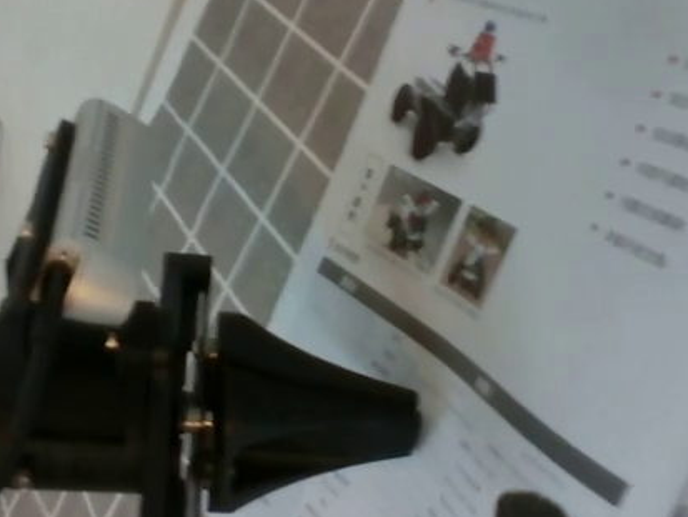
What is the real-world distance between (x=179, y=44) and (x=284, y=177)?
0.150 meters

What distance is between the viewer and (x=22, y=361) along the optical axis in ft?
1.004

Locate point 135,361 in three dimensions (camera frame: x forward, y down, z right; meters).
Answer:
(0.309, 0.032, -0.064)

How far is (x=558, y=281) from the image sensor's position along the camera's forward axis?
1.025 feet

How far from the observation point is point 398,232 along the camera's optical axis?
39.0 centimetres

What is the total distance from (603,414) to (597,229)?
0.183 feet

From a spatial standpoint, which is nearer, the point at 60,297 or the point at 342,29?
the point at 60,297

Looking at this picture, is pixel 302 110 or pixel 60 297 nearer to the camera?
pixel 60 297

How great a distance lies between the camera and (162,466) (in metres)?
0.298

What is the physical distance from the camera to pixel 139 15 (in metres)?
0.629

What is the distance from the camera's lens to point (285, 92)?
48.4 centimetres

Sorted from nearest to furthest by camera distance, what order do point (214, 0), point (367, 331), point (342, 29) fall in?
point (367, 331) → point (342, 29) → point (214, 0)

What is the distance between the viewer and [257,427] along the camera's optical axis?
32.2 cm

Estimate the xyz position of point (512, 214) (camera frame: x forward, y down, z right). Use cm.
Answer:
(33.9, -1.5, 5.6)

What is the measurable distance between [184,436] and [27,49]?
0.536m

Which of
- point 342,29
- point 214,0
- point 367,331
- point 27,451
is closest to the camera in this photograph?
point 27,451

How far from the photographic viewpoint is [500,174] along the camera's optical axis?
1.148 feet

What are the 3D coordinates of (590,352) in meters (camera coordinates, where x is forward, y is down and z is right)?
(0.296, 0.027, 0.072)

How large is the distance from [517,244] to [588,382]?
57 mm

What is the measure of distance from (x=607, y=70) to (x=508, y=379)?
101mm

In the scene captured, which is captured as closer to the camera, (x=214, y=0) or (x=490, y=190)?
(x=490, y=190)

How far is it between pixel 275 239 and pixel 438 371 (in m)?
0.142

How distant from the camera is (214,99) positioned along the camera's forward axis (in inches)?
20.94
